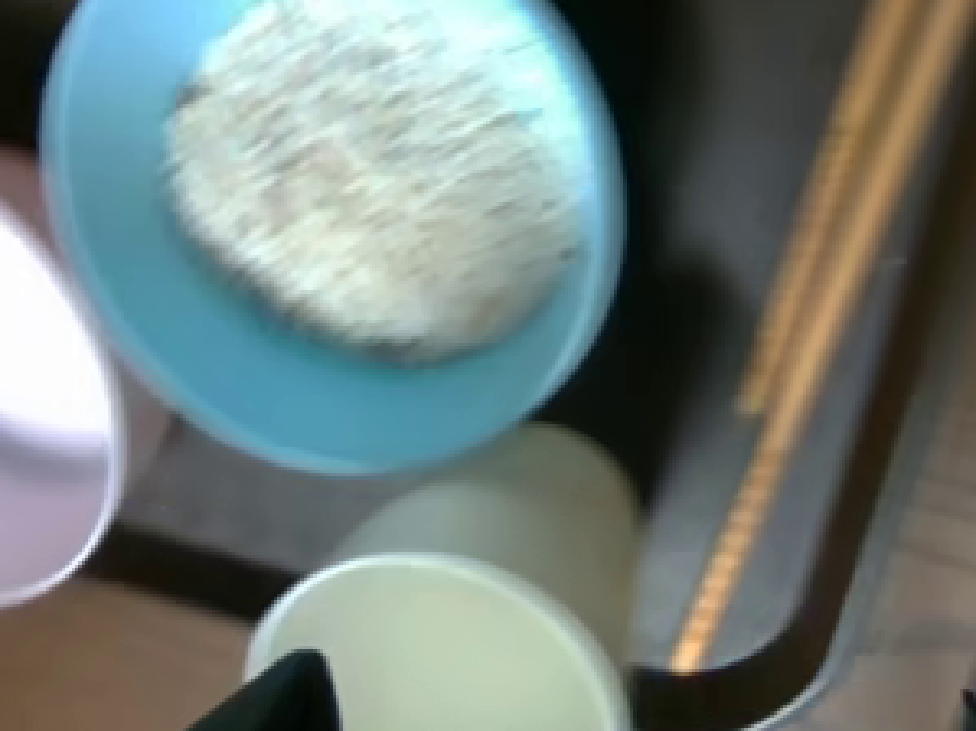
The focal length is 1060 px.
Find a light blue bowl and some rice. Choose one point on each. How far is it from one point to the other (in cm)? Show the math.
Light blue bowl: pixel (324, 409), depth ≈ 24.7 cm
Rice: pixel (373, 181), depth ≈ 24.4 cm
Difference across the image ≈ 5.4 cm
Depth difference = 24.7 − 24.4 = 0.3 cm
Straight-line distance = √(difference across the image² + depth difference²) = √(5.4² + 0.3²) = 5.4 cm
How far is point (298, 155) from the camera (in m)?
0.243
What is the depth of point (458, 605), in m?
0.219
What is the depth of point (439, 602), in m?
0.217
